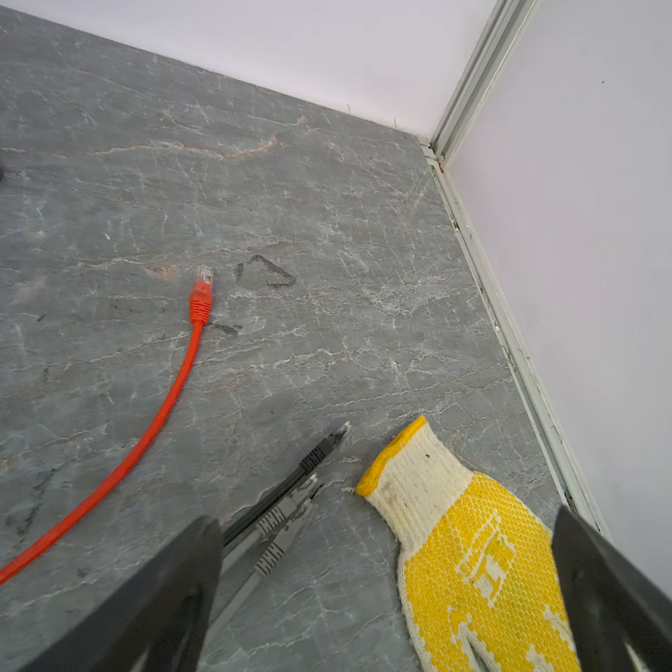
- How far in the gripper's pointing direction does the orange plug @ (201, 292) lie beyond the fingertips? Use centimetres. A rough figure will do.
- about 20 centimetres
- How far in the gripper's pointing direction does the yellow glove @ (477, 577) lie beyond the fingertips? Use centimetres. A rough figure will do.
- about 9 centimetres
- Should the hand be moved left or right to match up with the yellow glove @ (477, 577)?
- right
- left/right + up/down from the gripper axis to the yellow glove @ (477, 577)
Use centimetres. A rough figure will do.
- right by 6 centimetres and down by 16 centimetres
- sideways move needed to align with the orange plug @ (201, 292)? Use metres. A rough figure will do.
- left by 0.13 metres
